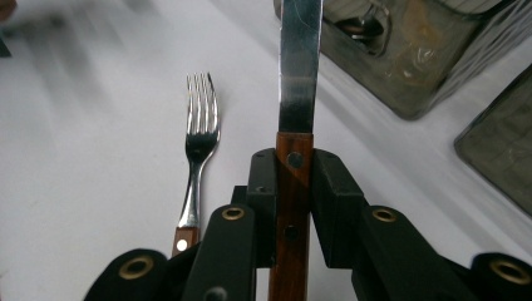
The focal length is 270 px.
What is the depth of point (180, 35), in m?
0.240
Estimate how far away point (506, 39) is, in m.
0.151
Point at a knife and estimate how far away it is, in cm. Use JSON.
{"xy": [301, 11], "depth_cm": 8.5}
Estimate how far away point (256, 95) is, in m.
0.197
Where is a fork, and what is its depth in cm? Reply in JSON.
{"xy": [202, 139], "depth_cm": 18.4}
